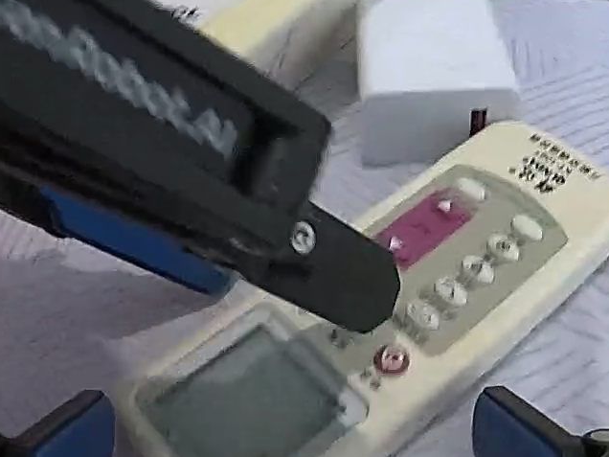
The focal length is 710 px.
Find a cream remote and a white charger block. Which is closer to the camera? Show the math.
Cream remote: pixel (255, 423), depth ≈ 15.6 cm
White charger block: pixel (436, 64), depth ≈ 21.0 cm
Compare the depths: 15.6 < 21.0
Closer: cream remote
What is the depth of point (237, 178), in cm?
8.9
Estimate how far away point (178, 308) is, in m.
0.197
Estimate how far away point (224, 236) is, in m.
0.091
